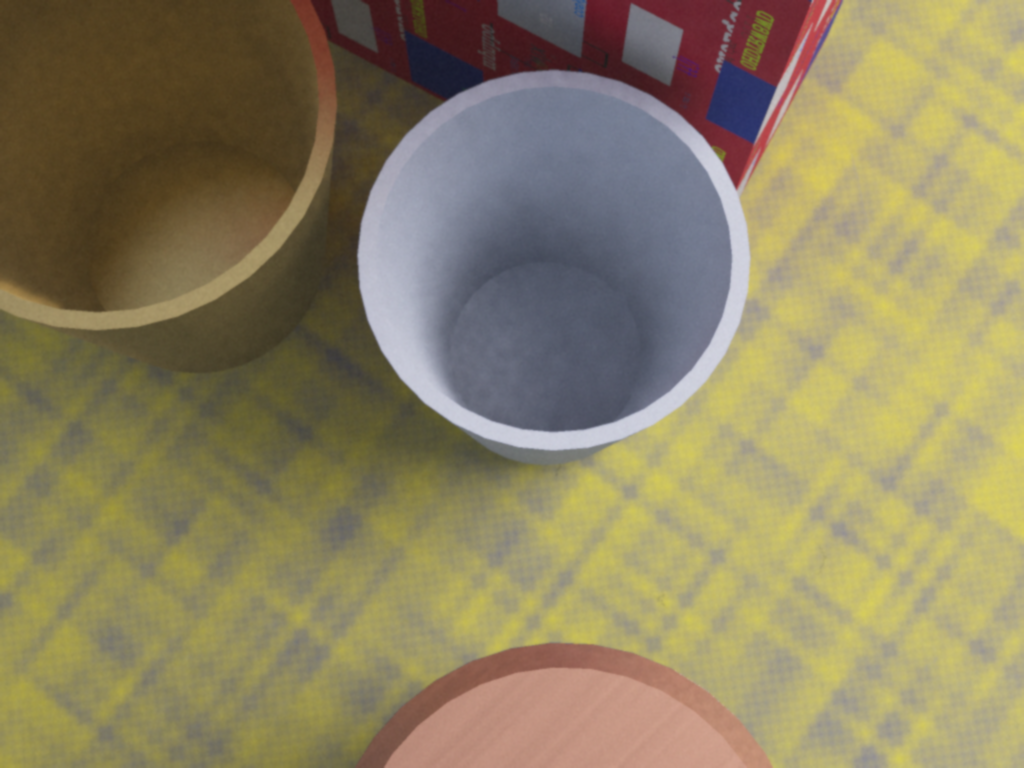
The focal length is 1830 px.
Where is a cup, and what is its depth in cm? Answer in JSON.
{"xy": [553, 263], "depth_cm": 40.4}
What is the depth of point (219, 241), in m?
0.41
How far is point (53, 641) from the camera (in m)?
0.39
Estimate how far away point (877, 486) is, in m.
0.40
